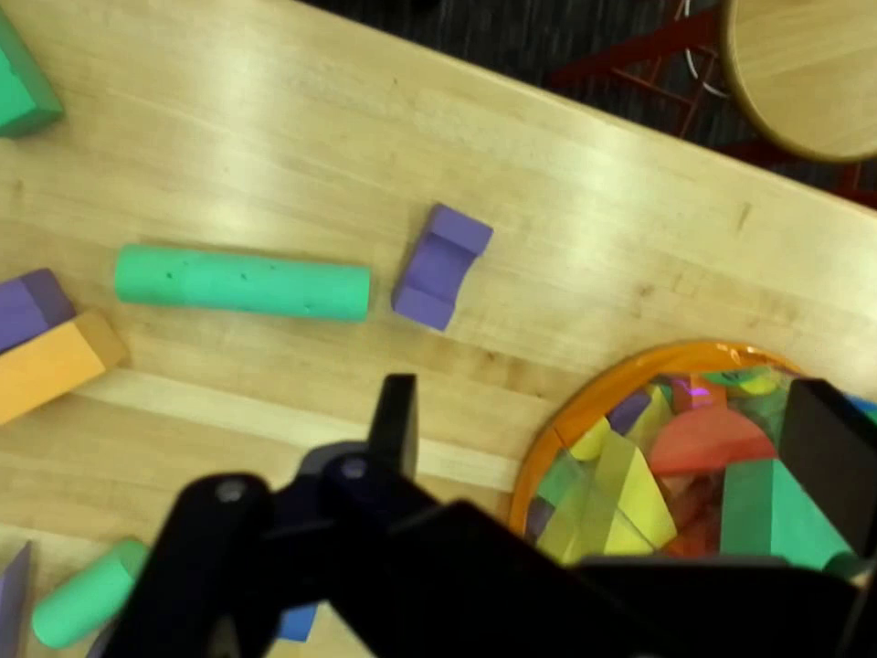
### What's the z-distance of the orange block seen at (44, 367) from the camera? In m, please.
0.414 m.

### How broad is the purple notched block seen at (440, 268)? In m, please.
0.038 m wide.

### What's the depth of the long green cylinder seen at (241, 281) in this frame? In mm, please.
I'd estimate 417 mm.

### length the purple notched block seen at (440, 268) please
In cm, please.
It's 7.5 cm long.

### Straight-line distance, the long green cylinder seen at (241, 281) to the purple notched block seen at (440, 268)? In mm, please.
~125 mm

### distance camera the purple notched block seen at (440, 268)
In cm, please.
Approximately 44.0 cm.

